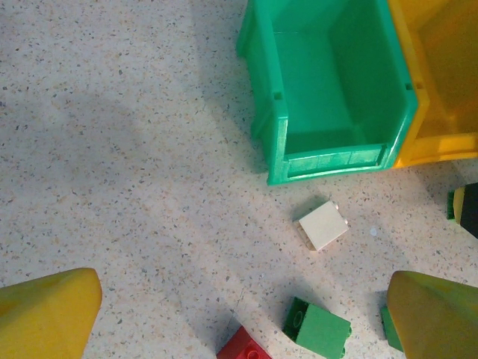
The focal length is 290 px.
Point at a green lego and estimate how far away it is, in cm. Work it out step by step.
Location: (312, 327)
Opposite edges: (287, 316), (344, 342)
Size in pixels = sqrt((344 - 287)^2 + (342 - 316)^2) = 63 px
Actual size ≈ 4.8 cm
Distance = focal length * actual size / size in pixels = 290 * 4.8 / 63 = 22.1 cm
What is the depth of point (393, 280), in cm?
9.0
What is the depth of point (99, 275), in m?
0.235
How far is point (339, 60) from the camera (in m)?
0.305
